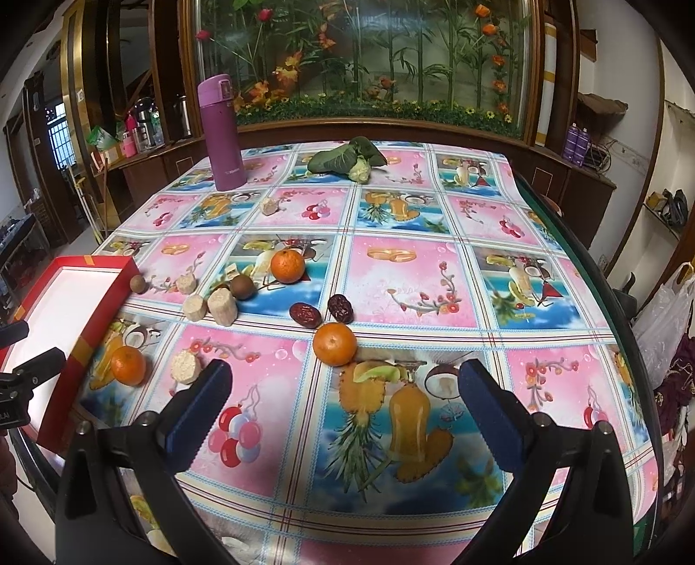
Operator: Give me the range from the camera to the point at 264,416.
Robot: Roughly 16.4 cm.
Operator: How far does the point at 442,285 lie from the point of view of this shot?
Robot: Roughly 25.3 cm.
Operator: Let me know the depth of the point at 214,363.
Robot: Roughly 9.8 cm.
